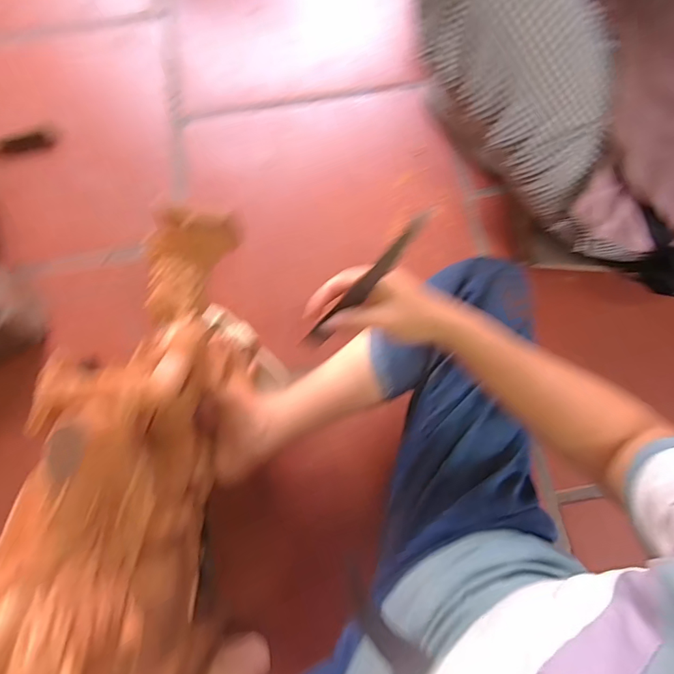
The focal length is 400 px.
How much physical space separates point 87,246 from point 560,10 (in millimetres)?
785

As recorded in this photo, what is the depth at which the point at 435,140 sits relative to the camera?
2.351 ft

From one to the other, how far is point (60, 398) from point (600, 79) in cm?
58.6

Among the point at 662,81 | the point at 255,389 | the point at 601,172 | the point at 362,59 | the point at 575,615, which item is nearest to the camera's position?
the point at 575,615

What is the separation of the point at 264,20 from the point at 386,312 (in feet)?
2.547

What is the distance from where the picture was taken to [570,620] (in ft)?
0.802

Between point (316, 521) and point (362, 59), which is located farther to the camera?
point (362, 59)

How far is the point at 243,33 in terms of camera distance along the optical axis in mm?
775

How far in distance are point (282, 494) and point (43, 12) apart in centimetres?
103.6

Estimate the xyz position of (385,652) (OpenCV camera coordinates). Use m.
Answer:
(0.040, 0.247, 0.347)

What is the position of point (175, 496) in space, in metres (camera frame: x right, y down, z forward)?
(-0.164, 0.160, 0.441)

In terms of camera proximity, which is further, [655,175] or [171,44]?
[171,44]

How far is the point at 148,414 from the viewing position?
39.2 centimetres

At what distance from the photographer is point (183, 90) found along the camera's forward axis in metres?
0.738

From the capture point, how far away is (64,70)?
76.1 cm

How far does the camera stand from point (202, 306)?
492 millimetres

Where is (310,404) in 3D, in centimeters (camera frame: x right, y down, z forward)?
(-3.2, 8.1, 52.1)

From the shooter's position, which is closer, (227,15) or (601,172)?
(601,172)

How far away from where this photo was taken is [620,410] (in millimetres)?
340

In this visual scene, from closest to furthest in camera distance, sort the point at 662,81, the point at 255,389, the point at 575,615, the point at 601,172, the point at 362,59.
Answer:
1. the point at 575,615
2. the point at 662,81
3. the point at 601,172
4. the point at 255,389
5. the point at 362,59

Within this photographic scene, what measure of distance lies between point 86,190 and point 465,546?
84.9 centimetres

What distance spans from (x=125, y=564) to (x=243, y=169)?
2.111 ft

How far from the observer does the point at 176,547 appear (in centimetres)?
45.5
